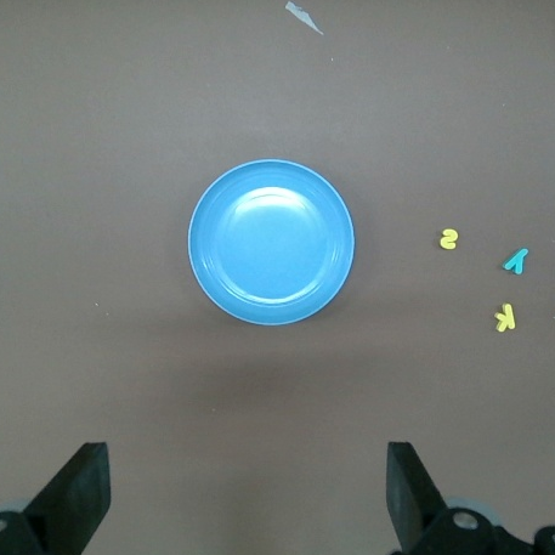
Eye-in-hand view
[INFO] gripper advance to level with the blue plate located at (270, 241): 421 mm.
